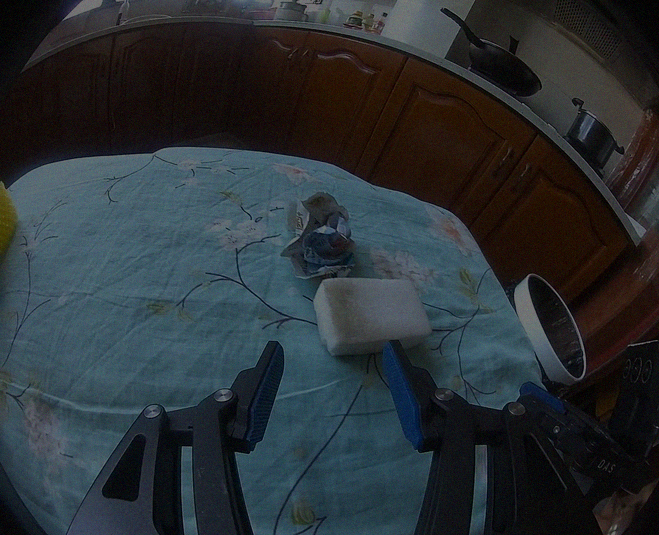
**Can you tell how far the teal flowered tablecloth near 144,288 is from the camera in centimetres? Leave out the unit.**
16.5

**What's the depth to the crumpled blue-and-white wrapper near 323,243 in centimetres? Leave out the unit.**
21.0

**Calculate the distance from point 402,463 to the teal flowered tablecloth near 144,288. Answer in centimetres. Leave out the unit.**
23.7

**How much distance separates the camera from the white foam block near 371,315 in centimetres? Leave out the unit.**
18.3

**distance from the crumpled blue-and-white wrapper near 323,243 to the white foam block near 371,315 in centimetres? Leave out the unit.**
7.1

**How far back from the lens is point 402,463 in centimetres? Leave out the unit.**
14.5

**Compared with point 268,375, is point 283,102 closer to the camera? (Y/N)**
N.

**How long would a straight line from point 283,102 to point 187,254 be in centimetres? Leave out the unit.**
108.7

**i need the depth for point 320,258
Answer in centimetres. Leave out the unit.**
20.8

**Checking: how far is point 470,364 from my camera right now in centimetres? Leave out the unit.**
21.8

